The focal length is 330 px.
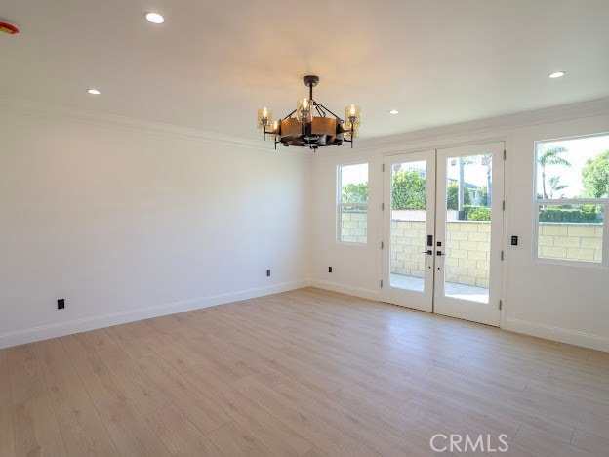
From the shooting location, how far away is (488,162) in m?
4.13

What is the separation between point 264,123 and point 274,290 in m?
3.67

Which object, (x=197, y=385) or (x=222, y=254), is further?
(x=222, y=254)

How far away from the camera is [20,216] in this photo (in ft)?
11.5

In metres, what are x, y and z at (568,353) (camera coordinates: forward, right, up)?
(3.34, 2.69, -1.28)

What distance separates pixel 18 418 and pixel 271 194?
13.6 ft

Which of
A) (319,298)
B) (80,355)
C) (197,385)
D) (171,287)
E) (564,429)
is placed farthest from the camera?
(319,298)

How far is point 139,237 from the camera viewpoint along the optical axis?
14.0 ft

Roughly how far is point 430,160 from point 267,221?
2.74 m

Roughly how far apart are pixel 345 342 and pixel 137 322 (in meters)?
2.68

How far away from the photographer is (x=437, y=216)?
4.56 m

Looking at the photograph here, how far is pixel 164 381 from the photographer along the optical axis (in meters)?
2.80

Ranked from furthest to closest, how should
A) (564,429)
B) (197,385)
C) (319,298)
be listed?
(319,298)
(197,385)
(564,429)

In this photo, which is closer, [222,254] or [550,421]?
[550,421]

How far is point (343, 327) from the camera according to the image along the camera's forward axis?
407 centimetres

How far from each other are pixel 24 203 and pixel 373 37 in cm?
384

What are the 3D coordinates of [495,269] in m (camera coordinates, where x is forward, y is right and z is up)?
(4.09, 2.38, -0.50)

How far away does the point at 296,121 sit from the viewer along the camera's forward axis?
8.33 ft

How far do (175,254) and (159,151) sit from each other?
1.41m

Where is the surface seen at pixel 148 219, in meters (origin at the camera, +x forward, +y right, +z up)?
(4.35, -2.06, 0.12)

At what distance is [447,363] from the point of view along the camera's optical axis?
3119mm

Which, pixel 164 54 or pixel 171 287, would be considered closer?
pixel 164 54

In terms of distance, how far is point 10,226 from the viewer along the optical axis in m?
3.45
